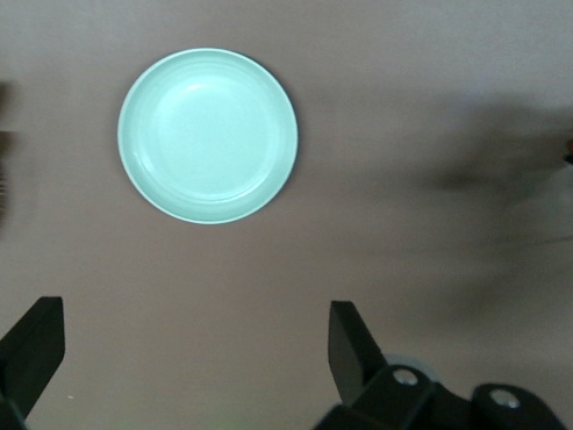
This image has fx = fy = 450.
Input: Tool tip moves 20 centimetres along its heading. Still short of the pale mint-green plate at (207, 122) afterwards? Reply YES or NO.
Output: YES
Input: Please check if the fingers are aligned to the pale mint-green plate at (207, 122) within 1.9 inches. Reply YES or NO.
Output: NO
